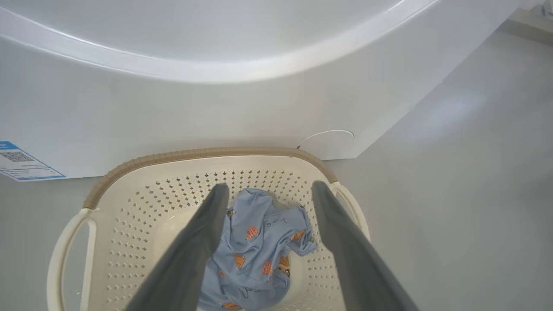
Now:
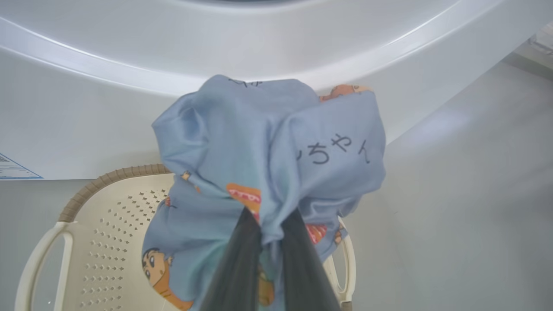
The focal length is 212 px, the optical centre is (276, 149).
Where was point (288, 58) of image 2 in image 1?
[287, 37]
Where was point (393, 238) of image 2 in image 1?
[409, 220]
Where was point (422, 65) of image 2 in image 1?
[422, 32]
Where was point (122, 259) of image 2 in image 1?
[144, 248]
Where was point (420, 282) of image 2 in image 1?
[440, 262]
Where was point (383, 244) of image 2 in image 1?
[399, 226]
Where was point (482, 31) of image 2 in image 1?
out of view
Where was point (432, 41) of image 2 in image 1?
[429, 6]
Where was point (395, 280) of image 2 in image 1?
[414, 261]
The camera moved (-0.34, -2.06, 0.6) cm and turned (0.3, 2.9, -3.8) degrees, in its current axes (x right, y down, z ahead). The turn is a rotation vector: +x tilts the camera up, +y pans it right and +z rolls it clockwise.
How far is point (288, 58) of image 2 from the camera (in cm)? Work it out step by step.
Same point in image 1: (287, 37)
Lens distortion: small
Without the rotation = (287, 37) rotated by (-0.3, -2.9, 3.8) degrees = (284, 39)
Disparity in y = 39 - 58 = -19 px
Pixels from centre = 39 - 149 = -110 px
Depth = (focal length * move down - pixels from centre * move ahead) / disparity = (212 * (-2.06) - (-110) * 0.6) / (-19) = (-436.72 - (-66)) / (-19) = -370.72 / (-19) = 19.5 cm
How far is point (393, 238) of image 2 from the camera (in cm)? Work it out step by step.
Same point in image 1: (409, 220)
Lens distortion: small
Without the rotation = (409, 220) rotated by (-0.3, -2.9, 3.8) degrees = (390, 227)
Disparity in y = 227 - 238 = -11 px
Pixels from centre = 227 - 149 = 78 px
Depth = (focal length * move down - pixels from centre * move ahead) / disparity = (212 * (-2.06) - 78 * 0.6) / (-11) = (-436.72 - 46.8) / (-11) = -483.52 / (-11) = 44.0 cm
